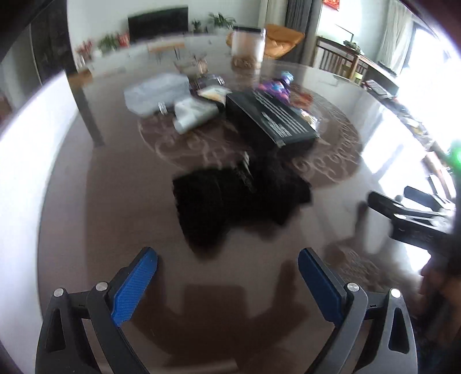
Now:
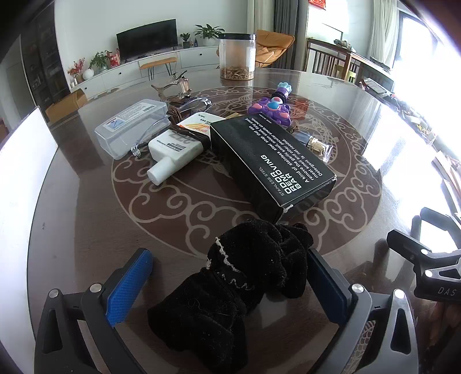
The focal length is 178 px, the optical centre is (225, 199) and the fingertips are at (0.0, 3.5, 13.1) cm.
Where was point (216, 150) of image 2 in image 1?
[228, 112]
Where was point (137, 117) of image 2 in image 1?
[163, 86]
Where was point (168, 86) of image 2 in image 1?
[187, 66]
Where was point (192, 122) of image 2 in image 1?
[209, 94]
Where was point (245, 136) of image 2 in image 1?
[252, 102]
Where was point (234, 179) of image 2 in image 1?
[240, 133]
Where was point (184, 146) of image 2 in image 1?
[204, 108]
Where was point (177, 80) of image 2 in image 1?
[196, 62]
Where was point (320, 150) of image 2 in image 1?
[310, 121]
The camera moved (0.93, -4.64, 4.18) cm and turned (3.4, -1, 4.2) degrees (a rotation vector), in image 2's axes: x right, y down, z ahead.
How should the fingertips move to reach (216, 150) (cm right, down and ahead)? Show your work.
Match in image 1: (228, 112)
Lens distortion: too large to triangulate
Depth ≈ 16.4 cm
Right of the camera = (x − centre x) × depth / focal length = (216 − 225) × 16.4 / 178 = -0.8 cm
Down from the camera = (y − centre y) × depth / focal length = (150 − 199) × 16.4 / 178 = -4.5 cm
From the fingertips = (right, down, depth) − fingertips = (-0.8, -4.5, 16.4) − (0.0, 3.5, 13.1) = (-0.8, -8.0, 3.3) cm
Would closing now pinch that exact spot? no
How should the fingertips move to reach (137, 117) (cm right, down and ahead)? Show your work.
Match in image 1: (163, 86)
Lens distortion: significant, but it mostly cancels in the depth
Without the rotation = (163, 86) rotated by (-3.4, 1, -4.2) degrees = (161, 105)
Shift in x = 161 − 137 = 24 px
Pixels from centre = 161 − 225 = -64 px
Depth = (focal length × move right − pixels from centre × move ahead) / shift = (178 × 0.93 − (-64) × 4.18) / 24 = (165.54 − (-267.52)) / 24 = 433.06 / 24 = 18.0 cm
Right of the camera ≈ -10.7 cm
Down from the camera ≈ -9.9 cm
From the fingertips = (right, down, depth) − fingertips = (-10.7, -9.9, 18.0) − (0.0, 3.5, 13.1) = (-10.7, -13.4, 4.9) cm
Would closing now pinch that exact spot? no
